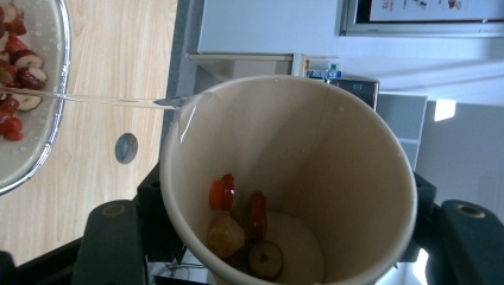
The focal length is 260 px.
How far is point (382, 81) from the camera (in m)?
1.709
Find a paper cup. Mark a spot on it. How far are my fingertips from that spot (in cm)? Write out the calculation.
Where the fingertips would meet: at (271, 157), depth ≈ 11.2 cm
Paper cup: at (284, 178), depth ≈ 13.3 cm
Ahead = object depth − fingertip depth = 13.3 − 11.2 = 2.1 cm
Right of the fingertips ≈ 0.8 cm
Down from the fingertips ≈ 1.2 cm
Distance = √(ahead² + right² + down²) = √(2.1² + 0.8² + 1.2²) = 2.5 cm
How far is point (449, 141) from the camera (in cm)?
198.4
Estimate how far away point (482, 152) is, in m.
1.933
